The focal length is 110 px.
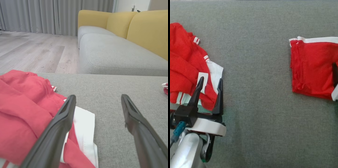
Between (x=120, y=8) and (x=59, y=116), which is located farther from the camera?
(x=120, y=8)

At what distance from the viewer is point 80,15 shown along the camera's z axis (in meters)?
2.62

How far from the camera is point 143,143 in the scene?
0.06m

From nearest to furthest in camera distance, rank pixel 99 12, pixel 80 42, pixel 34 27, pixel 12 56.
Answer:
pixel 80 42, pixel 12 56, pixel 99 12, pixel 34 27

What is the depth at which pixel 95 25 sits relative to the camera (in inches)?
101.35

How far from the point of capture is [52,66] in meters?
1.34

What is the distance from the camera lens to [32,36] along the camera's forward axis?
2775 millimetres

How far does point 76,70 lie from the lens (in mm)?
1290

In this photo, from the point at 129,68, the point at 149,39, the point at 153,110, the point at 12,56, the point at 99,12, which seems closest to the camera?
the point at 153,110

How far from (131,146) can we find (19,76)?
241 millimetres

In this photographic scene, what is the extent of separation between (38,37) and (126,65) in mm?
2671

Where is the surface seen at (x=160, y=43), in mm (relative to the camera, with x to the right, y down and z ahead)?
(600, -321, 831)

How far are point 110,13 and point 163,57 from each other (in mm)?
2081

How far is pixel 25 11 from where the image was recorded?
3052 mm

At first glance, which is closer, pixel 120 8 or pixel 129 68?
pixel 129 68

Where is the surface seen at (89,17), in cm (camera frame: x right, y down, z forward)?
(13.2, -145.7, 255.9)

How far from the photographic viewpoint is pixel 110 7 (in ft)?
10.13

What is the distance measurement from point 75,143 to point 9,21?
3.90 metres

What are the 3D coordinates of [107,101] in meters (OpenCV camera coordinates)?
(0.049, 0.037, 0.232)

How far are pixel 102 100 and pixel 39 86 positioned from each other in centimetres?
12.5

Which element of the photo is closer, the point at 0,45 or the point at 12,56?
the point at 12,56

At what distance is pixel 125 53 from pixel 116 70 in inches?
7.17

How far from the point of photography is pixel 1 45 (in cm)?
198.1
